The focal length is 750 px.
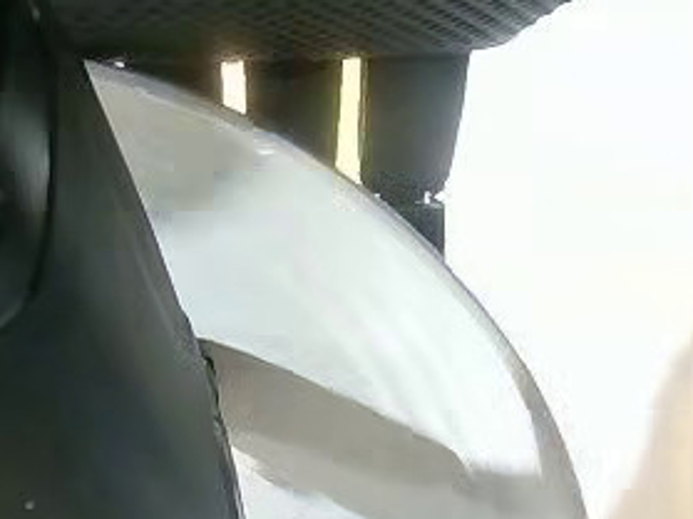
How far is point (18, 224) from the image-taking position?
5.1cm

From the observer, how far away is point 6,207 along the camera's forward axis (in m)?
0.049

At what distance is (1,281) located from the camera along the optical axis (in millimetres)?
51

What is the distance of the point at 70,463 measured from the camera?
64 mm

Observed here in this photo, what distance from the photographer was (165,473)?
75 mm

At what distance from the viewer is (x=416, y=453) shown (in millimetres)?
119

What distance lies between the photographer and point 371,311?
0.106m

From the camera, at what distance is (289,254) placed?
0.104 meters

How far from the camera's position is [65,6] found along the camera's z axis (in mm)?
59
